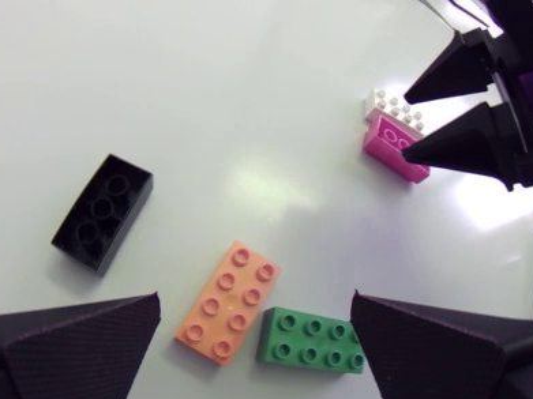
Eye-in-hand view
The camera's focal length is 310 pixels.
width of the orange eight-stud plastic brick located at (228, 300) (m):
0.03
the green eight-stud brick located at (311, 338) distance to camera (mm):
162
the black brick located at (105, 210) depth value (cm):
16
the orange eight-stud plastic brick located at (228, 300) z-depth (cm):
16
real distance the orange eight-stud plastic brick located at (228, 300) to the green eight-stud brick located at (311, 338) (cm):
5
